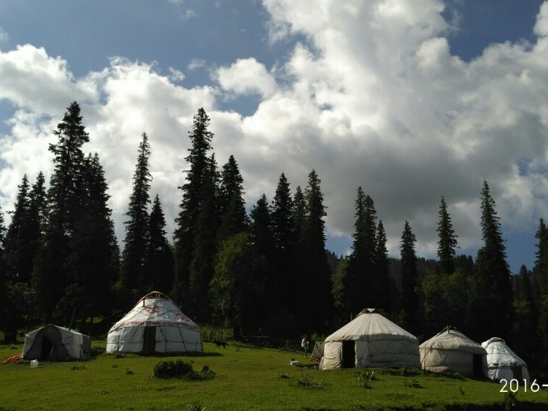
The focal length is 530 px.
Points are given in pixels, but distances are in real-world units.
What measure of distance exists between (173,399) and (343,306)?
47940 millimetres

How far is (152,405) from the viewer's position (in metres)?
17.3

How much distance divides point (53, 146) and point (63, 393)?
138ft

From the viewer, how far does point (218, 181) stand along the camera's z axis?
69.5 m

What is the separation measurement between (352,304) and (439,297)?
10.9 metres

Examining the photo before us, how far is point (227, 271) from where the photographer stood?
5388cm

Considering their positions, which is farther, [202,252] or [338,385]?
[202,252]

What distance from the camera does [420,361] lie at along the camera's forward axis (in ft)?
108

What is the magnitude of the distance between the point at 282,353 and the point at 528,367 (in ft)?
122

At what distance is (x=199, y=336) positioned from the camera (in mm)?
39334

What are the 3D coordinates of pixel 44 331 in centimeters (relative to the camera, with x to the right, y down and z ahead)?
(-1459, 807, 3469)

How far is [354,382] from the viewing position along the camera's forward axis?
23.9 m

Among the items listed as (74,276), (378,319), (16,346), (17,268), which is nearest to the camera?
(378,319)

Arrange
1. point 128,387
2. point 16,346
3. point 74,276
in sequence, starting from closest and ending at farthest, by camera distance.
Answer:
point 128,387, point 16,346, point 74,276

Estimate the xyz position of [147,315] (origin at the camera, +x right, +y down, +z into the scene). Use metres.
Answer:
(-9.17, 7.95, 38.90)

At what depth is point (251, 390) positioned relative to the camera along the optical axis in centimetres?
2050

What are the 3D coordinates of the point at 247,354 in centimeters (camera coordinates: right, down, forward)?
(-193, 1081, 3844)

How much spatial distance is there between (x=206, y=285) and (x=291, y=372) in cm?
3331

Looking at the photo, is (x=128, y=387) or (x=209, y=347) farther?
(x=209, y=347)

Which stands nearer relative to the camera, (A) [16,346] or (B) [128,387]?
(B) [128,387]

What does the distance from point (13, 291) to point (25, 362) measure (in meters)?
22.4

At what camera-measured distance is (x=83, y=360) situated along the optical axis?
34.5 m

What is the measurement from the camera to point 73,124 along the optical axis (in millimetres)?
58825
